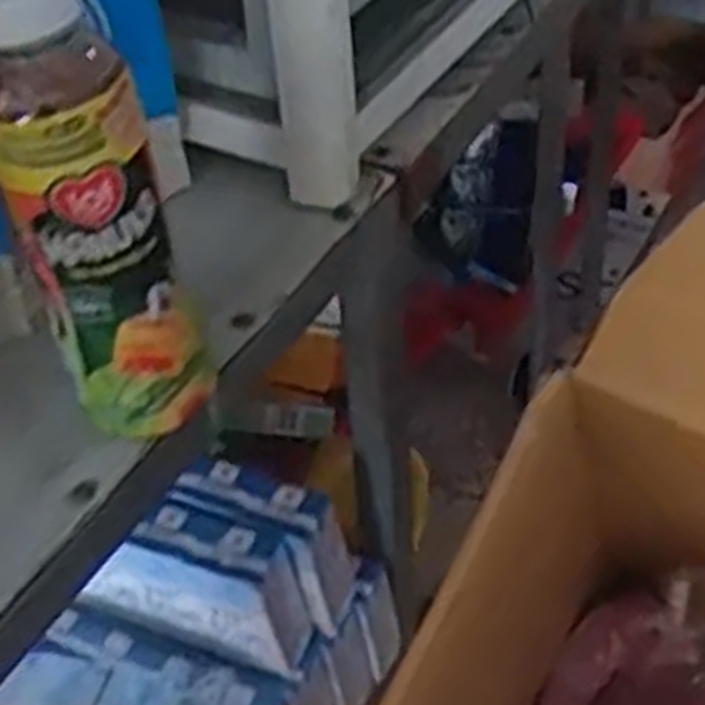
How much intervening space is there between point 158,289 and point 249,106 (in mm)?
207

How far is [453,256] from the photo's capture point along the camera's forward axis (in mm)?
1118

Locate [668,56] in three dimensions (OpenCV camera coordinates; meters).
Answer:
(0.523, -0.490, 1.905)

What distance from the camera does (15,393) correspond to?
1.813 ft

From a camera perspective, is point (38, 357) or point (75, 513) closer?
point (75, 513)

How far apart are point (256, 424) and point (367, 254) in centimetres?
31.3

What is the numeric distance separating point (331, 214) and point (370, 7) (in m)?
0.111

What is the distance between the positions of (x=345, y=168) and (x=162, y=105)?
4.00 inches

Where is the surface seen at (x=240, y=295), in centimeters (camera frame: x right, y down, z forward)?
(-5.6, -2.9, 58.3)

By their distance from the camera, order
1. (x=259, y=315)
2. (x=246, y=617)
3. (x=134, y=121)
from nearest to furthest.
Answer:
(x=134, y=121), (x=259, y=315), (x=246, y=617)

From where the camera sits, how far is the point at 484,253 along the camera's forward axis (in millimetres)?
1116

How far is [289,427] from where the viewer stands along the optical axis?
0.945 meters

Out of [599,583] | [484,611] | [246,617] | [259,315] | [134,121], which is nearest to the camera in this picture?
[484,611]

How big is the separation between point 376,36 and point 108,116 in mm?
238

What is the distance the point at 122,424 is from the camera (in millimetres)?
496

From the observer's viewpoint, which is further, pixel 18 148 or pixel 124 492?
pixel 124 492

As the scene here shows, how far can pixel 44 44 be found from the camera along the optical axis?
39.0 cm

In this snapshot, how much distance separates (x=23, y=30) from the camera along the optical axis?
37.7 centimetres

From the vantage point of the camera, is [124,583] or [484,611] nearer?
[484,611]

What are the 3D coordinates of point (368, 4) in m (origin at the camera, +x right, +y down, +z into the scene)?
(0.009, -0.183, 0.603)

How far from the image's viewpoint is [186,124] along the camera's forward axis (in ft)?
2.035

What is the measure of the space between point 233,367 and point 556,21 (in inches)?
15.25

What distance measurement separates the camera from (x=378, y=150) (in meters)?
0.657
